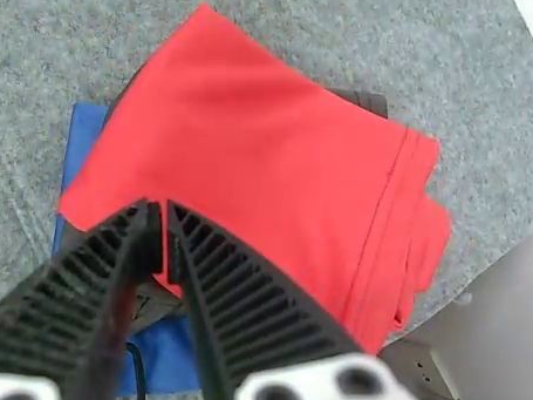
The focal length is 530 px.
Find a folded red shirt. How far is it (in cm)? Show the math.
Position in the image: (279, 167)
Endpoints: (118, 103), (429, 285)
Size in the image = √((429 − 118)² + (285 − 103)²) = 360 px
True size ≈ 18.5 cm
Distance = focal length × true size ÷ size in the image = 530 × 18.5 ÷ 360 = 27.2 cm
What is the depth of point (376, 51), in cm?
37.2
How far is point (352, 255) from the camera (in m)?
0.265
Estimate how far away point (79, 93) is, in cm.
31.5
